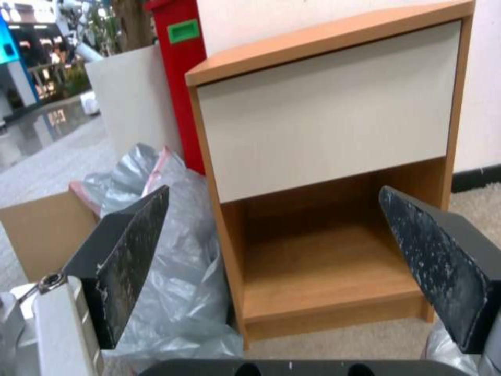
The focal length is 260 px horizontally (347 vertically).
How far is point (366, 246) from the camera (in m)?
0.604
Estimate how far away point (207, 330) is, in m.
0.493
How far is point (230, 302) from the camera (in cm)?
55.3
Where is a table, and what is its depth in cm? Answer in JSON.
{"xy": [271, 209], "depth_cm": 77.5}
